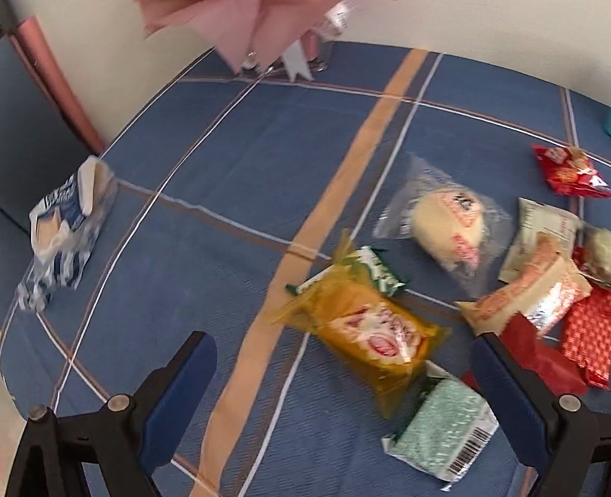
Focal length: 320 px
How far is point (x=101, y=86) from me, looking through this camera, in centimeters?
Close to 88.5 centimeters.
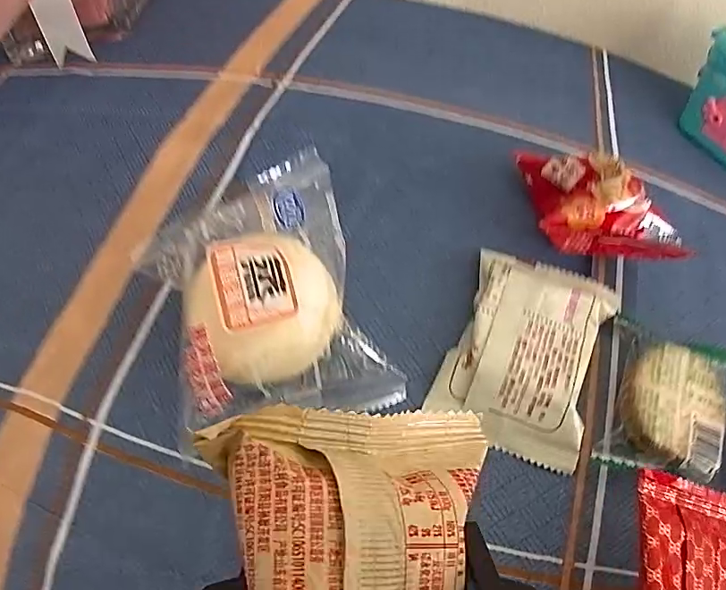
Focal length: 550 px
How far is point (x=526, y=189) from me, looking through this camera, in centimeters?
Close to 27.6 centimeters.
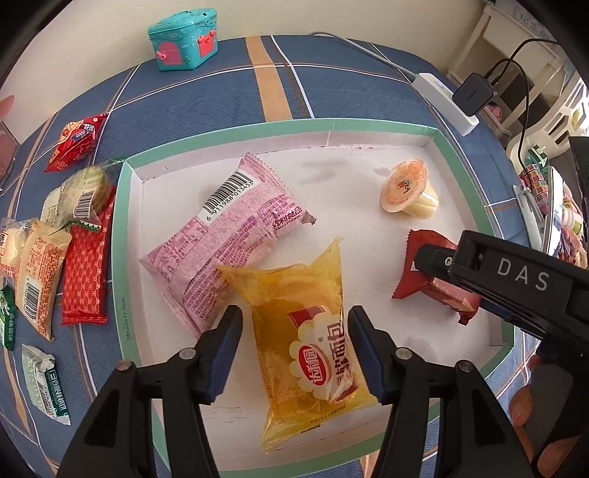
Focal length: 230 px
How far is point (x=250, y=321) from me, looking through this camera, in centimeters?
Close to 13.5 centimeters.
